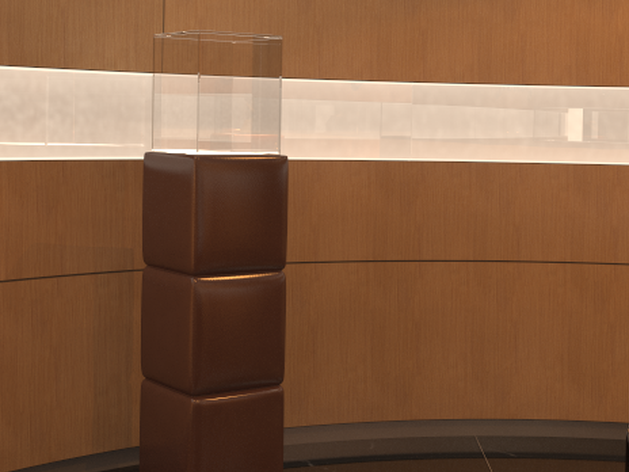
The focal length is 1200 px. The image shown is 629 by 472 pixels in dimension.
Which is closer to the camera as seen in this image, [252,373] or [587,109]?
[252,373]

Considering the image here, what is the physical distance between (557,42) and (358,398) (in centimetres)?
210

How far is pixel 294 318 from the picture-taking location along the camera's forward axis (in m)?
6.07

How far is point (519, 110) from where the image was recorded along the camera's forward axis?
6.18 m

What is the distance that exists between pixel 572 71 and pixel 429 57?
2.47ft

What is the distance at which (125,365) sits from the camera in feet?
18.6

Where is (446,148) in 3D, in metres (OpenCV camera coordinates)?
(0.68, -0.45, 6.17)

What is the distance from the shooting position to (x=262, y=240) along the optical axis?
16.4 ft

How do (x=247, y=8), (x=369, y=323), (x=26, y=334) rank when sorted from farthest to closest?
(x=369, y=323)
(x=247, y=8)
(x=26, y=334)

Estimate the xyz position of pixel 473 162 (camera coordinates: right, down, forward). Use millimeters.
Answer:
(826, -383, 6191)

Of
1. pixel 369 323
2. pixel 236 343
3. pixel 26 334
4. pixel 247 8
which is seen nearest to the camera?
pixel 236 343

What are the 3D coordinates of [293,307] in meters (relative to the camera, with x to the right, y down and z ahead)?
(-0.10, 0.35, 6.06)

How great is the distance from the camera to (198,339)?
16.0 ft

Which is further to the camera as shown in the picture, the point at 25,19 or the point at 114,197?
the point at 114,197

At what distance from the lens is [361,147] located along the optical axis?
240 inches

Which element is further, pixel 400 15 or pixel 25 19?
pixel 400 15

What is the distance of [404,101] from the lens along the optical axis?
612cm

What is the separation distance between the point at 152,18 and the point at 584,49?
2219 mm

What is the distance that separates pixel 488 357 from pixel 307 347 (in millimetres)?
969

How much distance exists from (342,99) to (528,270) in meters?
1.32

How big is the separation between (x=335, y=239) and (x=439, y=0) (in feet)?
4.37

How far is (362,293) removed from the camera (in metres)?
6.16

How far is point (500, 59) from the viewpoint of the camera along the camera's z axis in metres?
6.14
